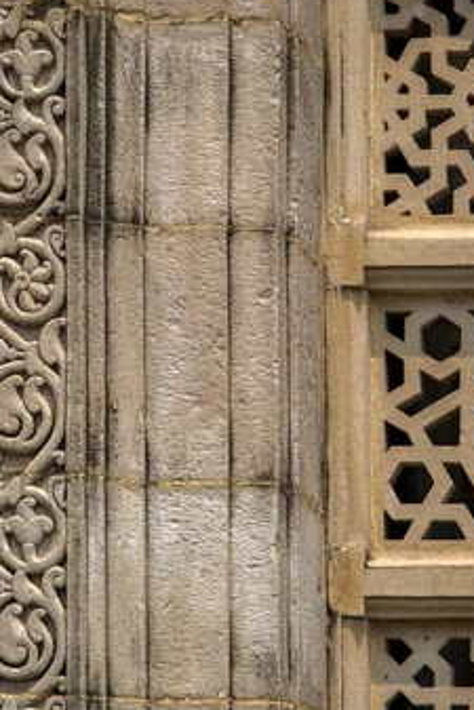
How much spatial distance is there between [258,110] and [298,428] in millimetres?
940

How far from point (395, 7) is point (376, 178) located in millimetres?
585

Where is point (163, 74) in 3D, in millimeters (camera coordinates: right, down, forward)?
(-215, -818, 16476)

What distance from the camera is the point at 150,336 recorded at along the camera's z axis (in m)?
16.4

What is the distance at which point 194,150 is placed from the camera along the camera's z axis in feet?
54.0

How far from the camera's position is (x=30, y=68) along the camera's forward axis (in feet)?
54.1

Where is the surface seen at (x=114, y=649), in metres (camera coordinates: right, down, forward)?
(-0.35, 0.84, 16.15)

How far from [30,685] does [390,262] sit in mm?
1916

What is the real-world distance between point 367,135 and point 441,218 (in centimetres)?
35

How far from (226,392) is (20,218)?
31.8 inches

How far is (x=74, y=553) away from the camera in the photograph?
637 inches

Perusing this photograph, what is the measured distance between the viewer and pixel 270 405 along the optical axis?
1633 cm

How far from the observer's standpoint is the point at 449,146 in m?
17.4

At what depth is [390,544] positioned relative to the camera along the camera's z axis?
17.3 meters

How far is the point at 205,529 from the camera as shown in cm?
1621

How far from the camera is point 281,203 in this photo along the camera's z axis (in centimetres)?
1648

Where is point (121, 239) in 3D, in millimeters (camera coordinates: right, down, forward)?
(-337, -337, 16404)

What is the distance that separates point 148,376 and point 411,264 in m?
1.21
